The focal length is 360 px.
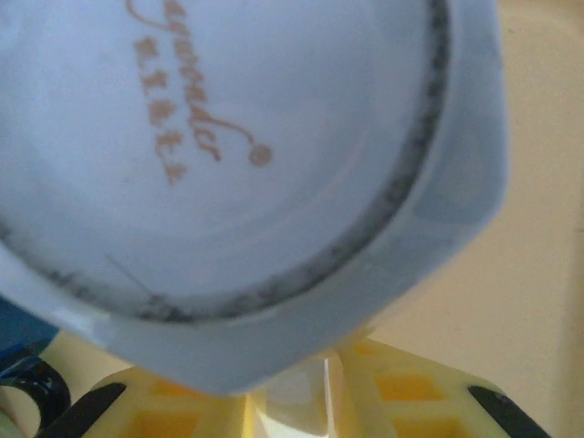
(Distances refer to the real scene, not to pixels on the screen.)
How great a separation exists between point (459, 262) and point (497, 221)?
0.068 feet

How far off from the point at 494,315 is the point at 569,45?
10.3 cm

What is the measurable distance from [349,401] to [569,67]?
143 mm

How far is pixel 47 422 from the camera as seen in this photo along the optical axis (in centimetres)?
13.3

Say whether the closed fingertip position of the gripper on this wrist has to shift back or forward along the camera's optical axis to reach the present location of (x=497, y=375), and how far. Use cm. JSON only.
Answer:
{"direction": "forward", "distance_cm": 3.8}

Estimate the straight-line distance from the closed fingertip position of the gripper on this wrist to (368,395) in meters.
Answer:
0.035

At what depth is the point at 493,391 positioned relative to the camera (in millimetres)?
62

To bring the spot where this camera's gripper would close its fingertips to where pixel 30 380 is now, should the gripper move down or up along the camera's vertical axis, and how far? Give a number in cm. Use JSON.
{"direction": "down", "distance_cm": 2.8}

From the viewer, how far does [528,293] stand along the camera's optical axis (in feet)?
0.430

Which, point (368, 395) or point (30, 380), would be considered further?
point (30, 380)

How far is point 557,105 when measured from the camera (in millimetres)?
130

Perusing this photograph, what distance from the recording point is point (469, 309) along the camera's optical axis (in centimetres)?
13.3

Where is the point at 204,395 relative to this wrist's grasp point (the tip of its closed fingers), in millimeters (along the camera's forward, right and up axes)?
(-35, -16, 4)

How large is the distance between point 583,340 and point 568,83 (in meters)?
0.094

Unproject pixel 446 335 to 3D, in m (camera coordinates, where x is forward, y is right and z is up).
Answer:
(0.134, 0.059, -0.044)

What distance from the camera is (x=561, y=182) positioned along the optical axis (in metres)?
0.130

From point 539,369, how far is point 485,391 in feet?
0.304

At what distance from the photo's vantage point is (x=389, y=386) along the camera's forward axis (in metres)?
0.071

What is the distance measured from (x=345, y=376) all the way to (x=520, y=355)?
0.098 metres

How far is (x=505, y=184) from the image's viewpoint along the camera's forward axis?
13.0 cm

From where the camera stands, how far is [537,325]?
0.130 metres

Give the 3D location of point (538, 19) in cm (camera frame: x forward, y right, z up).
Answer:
(13.1, 9.1, 7.3)

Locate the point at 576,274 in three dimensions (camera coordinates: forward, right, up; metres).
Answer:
(0.129, 0.104, -0.020)

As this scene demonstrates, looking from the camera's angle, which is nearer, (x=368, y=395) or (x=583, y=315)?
(x=368, y=395)

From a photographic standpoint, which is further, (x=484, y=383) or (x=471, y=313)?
(x=471, y=313)
